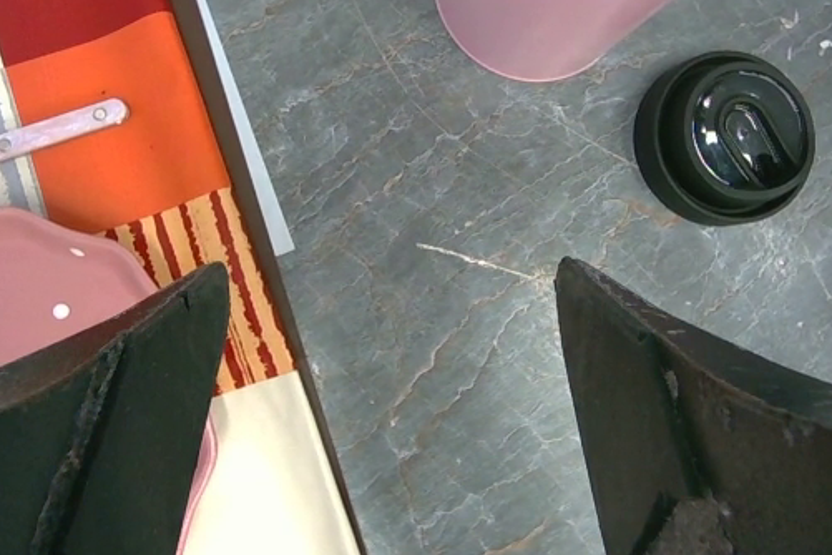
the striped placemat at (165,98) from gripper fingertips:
21 centimeters.
